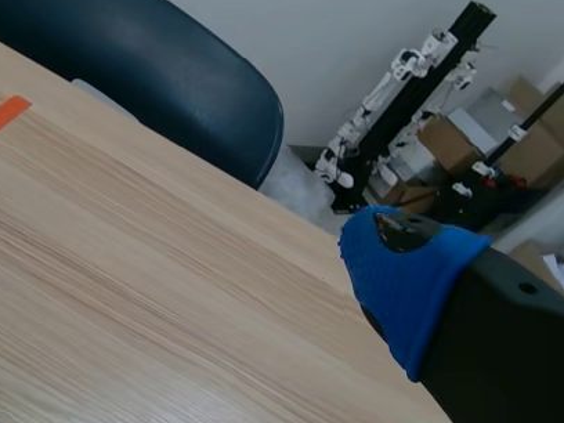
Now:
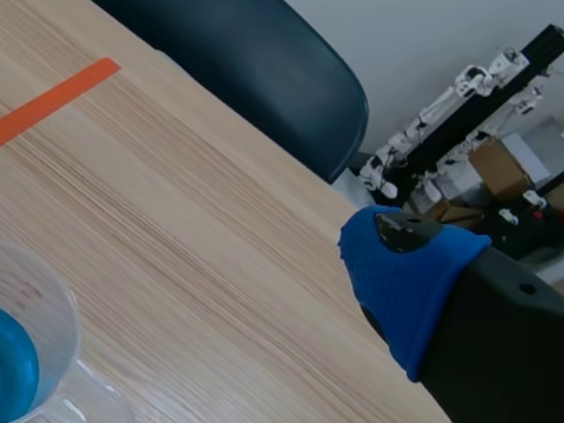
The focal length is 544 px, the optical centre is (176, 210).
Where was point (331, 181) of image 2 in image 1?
[257, 184]
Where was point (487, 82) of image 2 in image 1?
[421, 63]
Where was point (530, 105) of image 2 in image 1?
[466, 80]
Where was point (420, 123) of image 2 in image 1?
[365, 111]
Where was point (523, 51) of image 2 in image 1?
[450, 30]
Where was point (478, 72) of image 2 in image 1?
[412, 55]
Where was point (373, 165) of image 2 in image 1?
[327, 157]
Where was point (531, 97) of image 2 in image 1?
[466, 72]
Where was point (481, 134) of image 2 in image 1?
[426, 114]
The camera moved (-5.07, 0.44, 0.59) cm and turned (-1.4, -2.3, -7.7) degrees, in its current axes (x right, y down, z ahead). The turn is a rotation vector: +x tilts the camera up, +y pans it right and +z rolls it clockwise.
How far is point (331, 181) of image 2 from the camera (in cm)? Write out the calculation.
Match in image 1: (257, 184)
Lens distortion: small
Without the rotation = (257, 184) rotated by (1.4, 2.3, 7.7) degrees = (283, 183)
Disparity in x = 283 − 331 = -48 px
Pixels from centre = 283 − 176 = 107 px
Depth = (focal length × move right − pixels from centre × move ahead) / disparity = (544 × (-5.07) − 107 × 0.59) / (-48) = (-2758.08 − 63.13) / (-48) = -2821.21 / (-48) = 58.8 cm
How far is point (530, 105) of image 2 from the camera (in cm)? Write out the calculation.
Match in image 1: (466, 80)
Lens distortion: too large to triangulate
Depth ≈ 161.1 cm
